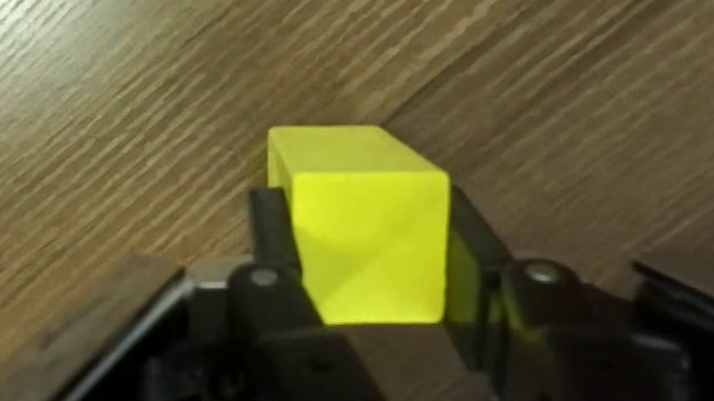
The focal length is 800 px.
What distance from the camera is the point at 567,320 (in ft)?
0.401

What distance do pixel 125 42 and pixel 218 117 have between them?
32 millimetres

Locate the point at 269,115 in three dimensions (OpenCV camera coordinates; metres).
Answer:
(-0.024, -0.023, 0.215)

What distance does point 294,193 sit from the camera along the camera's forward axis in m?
0.152

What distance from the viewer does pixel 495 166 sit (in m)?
0.221

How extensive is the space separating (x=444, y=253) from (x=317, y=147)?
0.040 metres

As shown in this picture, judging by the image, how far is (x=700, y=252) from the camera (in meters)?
0.230

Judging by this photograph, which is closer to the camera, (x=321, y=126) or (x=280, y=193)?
(x=280, y=193)

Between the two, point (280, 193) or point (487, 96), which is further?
point (487, 96)

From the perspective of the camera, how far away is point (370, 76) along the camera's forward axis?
0.703 ft

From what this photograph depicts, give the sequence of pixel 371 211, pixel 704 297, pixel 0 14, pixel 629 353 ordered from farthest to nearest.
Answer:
1. pixel 0 14
2. pixel 371 211
3. pixel 704 297
4. pixel 629 353

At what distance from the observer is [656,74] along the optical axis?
219 millimetres

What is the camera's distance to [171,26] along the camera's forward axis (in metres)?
0.208

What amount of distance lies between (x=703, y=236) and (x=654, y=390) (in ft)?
0.452

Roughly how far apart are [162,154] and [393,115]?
0.064m

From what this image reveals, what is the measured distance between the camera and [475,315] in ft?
0.482

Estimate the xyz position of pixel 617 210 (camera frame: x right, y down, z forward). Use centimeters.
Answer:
(6.7, 0.2, 22.6)

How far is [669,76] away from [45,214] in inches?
6.73

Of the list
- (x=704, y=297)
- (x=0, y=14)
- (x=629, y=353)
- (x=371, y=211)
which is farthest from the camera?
(x=0, y=14)

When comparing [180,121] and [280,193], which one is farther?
[180,121]

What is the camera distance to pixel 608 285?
230 millimetres

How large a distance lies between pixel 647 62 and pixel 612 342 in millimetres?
127

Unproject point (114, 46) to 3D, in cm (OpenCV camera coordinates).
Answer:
(-6.6, -4.2, 20.8)
